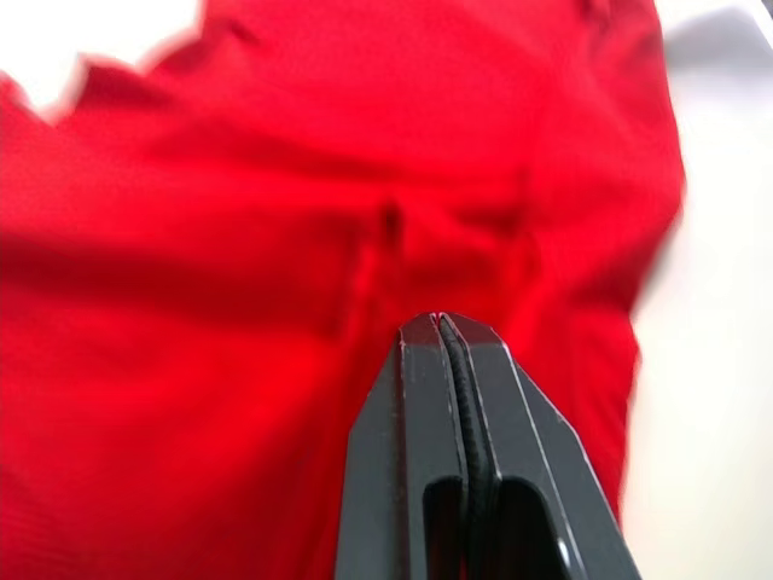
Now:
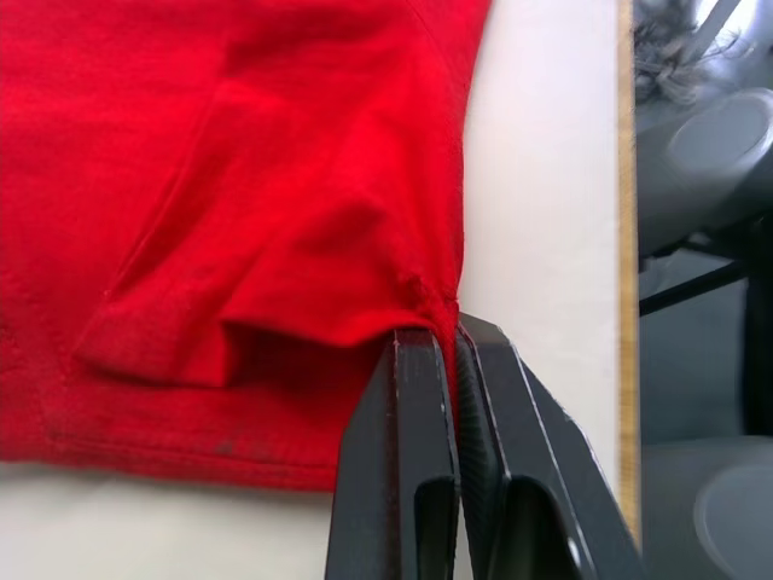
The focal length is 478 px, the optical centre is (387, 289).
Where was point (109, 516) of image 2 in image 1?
out of view
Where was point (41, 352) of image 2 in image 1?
out of view
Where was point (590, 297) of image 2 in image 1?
out of view
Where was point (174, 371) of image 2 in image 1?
out of view
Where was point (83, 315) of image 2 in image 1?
out of view
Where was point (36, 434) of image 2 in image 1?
out of view
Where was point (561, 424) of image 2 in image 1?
on the gripper
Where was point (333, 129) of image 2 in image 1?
hidden
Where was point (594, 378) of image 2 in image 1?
out of view
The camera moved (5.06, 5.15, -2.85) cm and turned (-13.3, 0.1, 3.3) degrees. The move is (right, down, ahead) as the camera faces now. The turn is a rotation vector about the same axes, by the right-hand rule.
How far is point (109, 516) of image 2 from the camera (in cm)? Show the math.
In image 1: out of view, so can't triangulate
Depth: about 9.9 cm
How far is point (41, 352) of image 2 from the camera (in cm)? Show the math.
In image 1: out of view, so can't triangulate
Depth: about 10.6 cm
